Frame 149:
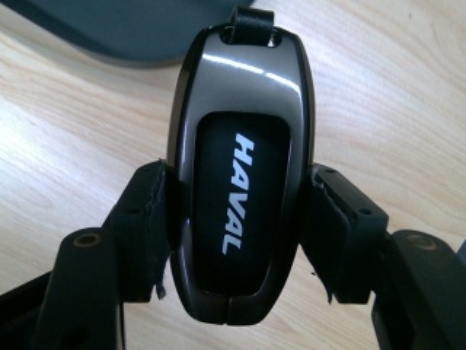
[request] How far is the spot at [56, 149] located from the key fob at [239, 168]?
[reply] 15.6 centimetres
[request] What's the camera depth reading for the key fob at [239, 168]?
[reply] 8.2 centimetres
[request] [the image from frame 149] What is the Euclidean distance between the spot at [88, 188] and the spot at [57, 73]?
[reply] 7.3 centimetres
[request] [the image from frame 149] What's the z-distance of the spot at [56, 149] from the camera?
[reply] 19.0 centimetres
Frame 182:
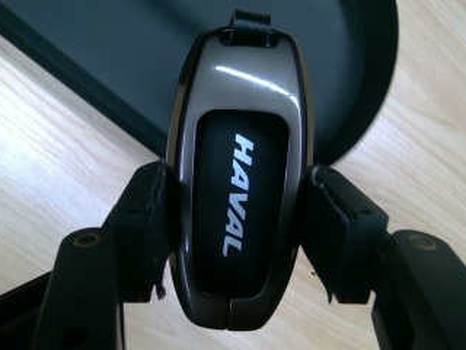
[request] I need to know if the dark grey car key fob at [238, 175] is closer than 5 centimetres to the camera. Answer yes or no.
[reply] No
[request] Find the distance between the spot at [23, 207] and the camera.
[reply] 18.5 centimetres
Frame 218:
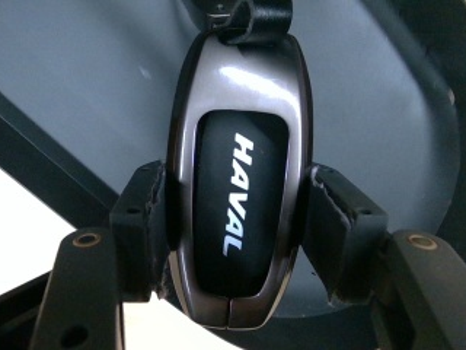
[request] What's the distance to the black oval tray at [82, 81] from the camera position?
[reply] 13.0 centimetres
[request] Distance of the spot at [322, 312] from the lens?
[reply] 17.6 centimetres
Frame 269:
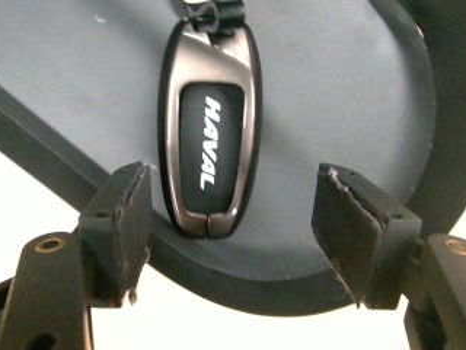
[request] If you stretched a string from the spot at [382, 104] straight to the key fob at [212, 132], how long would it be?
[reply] 8.4 centimetres
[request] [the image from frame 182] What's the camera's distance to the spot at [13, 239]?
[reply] 18.6 centimetres
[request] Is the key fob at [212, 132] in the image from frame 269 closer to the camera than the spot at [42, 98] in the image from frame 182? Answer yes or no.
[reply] Yes
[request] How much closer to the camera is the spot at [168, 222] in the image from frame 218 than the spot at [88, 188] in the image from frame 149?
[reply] 10.9 centimetres
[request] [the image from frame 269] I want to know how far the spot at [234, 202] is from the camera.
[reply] 13.2 centimetres
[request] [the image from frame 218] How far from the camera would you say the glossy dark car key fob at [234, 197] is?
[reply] 8.3 centimetres
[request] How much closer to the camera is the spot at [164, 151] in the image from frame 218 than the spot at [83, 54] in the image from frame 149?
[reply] 4.1 centimetres
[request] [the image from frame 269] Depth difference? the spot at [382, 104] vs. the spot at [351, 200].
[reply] 6.8 centimetres
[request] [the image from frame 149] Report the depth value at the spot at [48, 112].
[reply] 18.5 centimetres
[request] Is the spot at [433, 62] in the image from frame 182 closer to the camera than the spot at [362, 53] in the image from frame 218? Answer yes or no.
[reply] No
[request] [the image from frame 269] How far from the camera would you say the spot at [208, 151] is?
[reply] 12.7 centimetres
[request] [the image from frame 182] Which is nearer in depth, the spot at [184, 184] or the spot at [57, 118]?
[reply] The spot at [184, 184]
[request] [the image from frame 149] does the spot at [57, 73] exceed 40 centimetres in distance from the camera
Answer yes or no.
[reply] No
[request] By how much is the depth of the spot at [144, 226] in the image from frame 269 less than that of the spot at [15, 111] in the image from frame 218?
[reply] 3.4 centimetres
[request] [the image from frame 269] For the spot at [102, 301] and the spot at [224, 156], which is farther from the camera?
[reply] The spot at [224, 156]
